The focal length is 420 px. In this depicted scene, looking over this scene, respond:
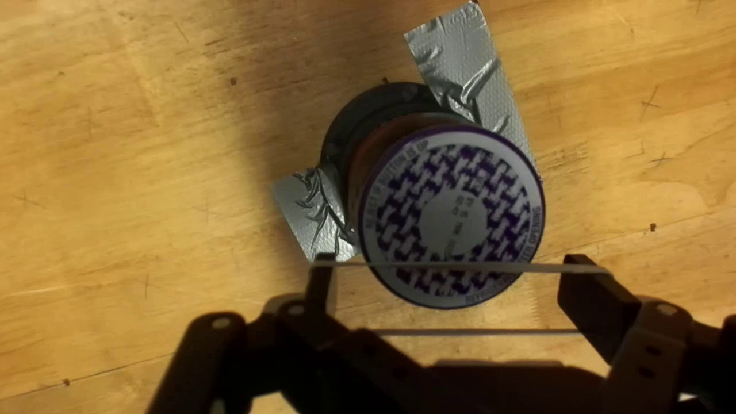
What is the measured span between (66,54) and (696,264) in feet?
1.424

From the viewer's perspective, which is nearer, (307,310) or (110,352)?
(307,310)

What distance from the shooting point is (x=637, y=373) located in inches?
3.23

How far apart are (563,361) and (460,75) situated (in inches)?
8.78

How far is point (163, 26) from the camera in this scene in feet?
0.803

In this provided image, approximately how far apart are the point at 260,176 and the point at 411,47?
12.3 centimetres

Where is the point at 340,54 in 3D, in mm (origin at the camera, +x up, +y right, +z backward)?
(93, -18, -255)

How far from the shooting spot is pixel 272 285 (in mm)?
287

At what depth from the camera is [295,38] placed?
0.251 metres

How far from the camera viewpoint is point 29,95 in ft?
0.816

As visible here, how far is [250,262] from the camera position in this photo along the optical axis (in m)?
0.282

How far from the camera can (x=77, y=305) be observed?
0.281m

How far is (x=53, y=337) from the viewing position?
286 millimetres

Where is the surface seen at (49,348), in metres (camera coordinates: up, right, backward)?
(-0.095, -0.218, -0.287)

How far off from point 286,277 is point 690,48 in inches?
11.77

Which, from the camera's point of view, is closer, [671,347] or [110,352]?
[671,347]

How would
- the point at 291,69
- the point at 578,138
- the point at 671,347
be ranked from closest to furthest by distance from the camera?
1. the point at 671,347
2. the point at 291,69
3. the point at 578,138
